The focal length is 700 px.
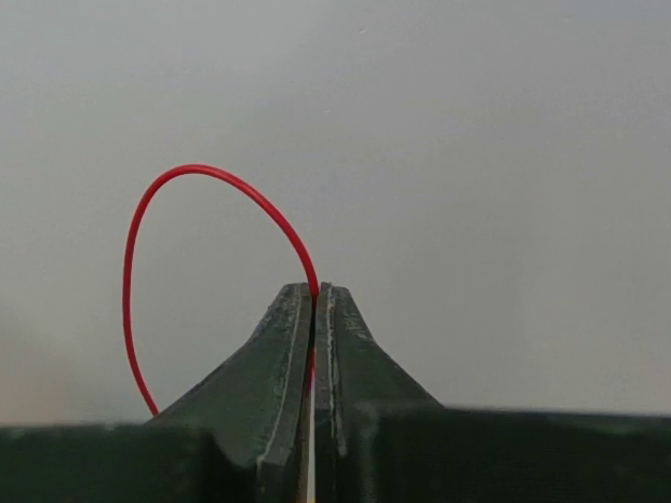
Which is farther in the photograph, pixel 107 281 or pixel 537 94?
pixel 107 281

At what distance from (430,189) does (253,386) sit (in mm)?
358

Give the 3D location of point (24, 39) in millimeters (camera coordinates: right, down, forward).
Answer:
(-199, -136, 433)

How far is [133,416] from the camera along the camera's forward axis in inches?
25.89

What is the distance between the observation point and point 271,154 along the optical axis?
17.60 inches

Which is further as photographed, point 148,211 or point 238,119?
point 148,211

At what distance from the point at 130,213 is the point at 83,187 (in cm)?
3.8

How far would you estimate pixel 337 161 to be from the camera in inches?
17.28

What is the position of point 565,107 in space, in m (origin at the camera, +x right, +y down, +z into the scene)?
(0.127, -0.080, 0.387)

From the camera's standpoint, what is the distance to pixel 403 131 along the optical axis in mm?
417

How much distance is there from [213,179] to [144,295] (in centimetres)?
13.8

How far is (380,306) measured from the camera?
50.5 cm

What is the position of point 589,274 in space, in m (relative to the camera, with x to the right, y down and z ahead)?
(0.162, 0.014, 0.452)

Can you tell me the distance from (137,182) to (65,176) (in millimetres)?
57

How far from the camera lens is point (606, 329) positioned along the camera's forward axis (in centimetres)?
47.6

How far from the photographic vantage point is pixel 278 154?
0.45 m

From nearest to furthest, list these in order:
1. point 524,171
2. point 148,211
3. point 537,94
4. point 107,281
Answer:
1. point 537,94
2. point 524,171
3. point 148,211
4. point 107,281

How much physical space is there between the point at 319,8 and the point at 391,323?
9.23 inches

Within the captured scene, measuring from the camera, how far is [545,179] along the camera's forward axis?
1.366 feet

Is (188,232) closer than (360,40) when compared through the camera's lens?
No

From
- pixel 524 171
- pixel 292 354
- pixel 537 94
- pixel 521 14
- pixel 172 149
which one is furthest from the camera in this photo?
pixel 172 149

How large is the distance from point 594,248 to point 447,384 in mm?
164

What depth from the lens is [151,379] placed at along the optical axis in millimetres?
618
